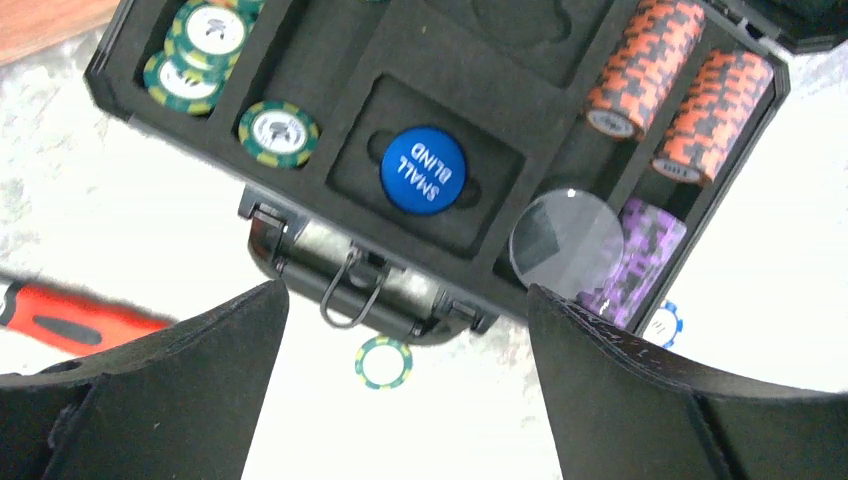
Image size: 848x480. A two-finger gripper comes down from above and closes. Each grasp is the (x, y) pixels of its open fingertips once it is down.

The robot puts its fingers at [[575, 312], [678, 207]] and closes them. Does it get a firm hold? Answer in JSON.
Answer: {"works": true}

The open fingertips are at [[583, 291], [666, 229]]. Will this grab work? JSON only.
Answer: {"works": false, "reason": "too_narrow"}

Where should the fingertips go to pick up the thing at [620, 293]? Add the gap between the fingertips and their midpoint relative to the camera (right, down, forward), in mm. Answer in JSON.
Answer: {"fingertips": [[572, 305], [670, 203]], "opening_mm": 81, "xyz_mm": [114, 7, 248]}

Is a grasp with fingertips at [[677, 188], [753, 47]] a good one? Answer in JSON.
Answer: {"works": true}

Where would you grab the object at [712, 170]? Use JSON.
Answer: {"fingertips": [[679, 191], [745, 41]]}

